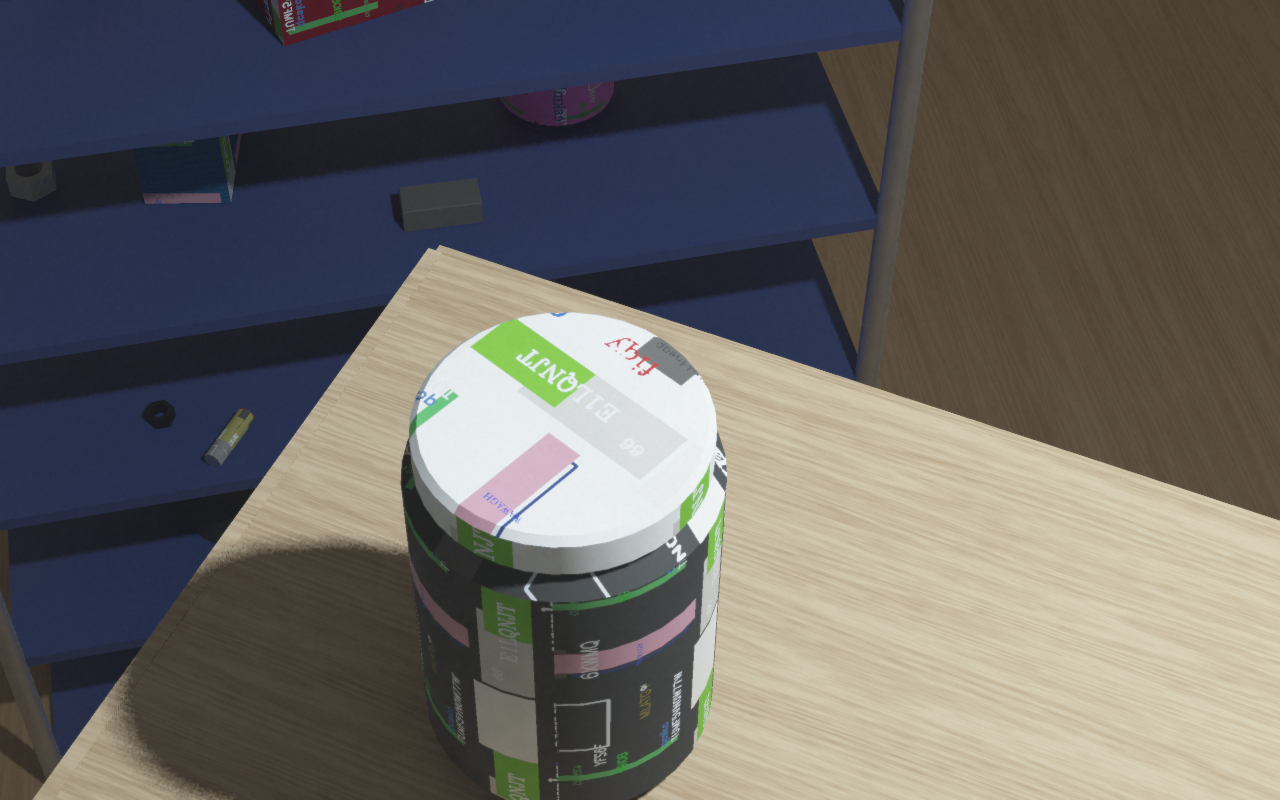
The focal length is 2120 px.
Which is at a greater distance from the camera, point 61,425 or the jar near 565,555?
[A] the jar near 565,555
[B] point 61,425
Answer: [B] point 61,425
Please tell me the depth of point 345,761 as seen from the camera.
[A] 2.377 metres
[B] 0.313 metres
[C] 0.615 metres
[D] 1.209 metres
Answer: [C] 0.615 metres
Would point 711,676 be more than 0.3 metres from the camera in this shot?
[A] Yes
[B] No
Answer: [A] Yes
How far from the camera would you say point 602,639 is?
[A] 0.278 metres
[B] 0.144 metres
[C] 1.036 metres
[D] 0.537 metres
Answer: [D] 0.537 metres
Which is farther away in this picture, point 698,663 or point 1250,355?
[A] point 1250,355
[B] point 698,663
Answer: [A] point 1250,355
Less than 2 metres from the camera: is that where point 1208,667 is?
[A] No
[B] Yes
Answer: [B] Yes
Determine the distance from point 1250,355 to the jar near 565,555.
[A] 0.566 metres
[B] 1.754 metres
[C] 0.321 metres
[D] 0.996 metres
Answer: [B] 1.754 metres
